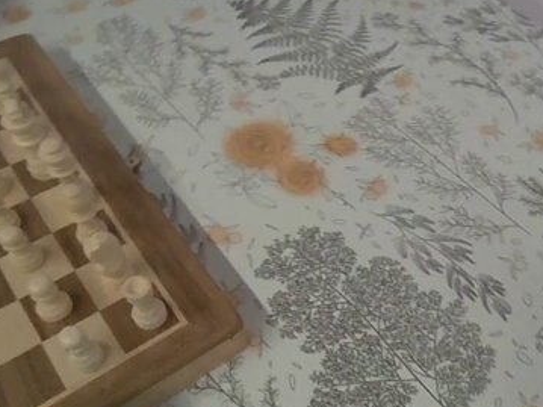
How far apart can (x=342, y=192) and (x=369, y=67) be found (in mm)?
125

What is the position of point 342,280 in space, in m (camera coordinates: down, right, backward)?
(0.046, 0.043, -0.390)

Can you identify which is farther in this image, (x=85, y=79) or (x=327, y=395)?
(x=85, y=79)

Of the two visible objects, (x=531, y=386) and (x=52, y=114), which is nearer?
(x=531, y=386)

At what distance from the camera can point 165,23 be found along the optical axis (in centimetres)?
54.7

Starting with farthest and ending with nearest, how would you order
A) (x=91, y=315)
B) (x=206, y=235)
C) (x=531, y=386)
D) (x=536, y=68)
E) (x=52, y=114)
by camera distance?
(x=536, y=68), (x=52, y=114), (x=206, y=235), (x=91, y=315), (x=531, y=386)

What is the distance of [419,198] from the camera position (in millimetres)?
421

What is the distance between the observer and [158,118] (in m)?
0.484

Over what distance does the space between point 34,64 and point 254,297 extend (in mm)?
232

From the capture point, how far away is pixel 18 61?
49.1cm

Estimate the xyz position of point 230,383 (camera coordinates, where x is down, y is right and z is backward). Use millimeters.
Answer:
(96, -20, -359)

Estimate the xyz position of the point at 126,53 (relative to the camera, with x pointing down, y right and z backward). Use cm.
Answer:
(-11.3, -10.5, -52.7)

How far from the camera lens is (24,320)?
1.202 feet

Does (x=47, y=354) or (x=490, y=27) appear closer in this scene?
(x=47, y=354)

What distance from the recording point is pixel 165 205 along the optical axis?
43.6 centimetres

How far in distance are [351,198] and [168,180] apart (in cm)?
11.9

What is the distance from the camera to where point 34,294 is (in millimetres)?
366

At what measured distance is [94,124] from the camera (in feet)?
1.477

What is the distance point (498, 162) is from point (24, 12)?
15.25 inches

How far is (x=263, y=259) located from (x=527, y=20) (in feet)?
1.031

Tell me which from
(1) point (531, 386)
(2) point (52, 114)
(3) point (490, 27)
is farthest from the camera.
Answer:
(3) point (490, 27)

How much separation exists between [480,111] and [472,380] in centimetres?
21.1

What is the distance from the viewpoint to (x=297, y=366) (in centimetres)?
36.0
